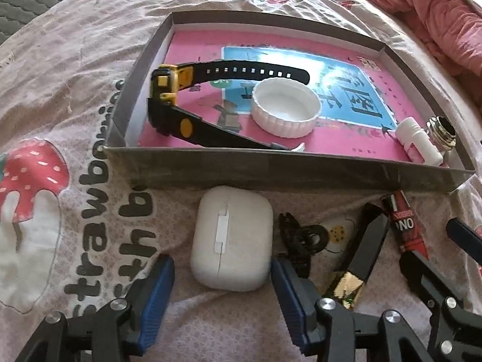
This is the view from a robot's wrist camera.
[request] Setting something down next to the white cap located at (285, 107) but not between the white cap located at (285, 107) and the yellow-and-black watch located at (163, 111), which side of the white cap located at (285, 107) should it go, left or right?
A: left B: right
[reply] B
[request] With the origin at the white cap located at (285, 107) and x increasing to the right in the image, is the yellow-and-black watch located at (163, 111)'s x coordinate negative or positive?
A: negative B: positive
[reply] A
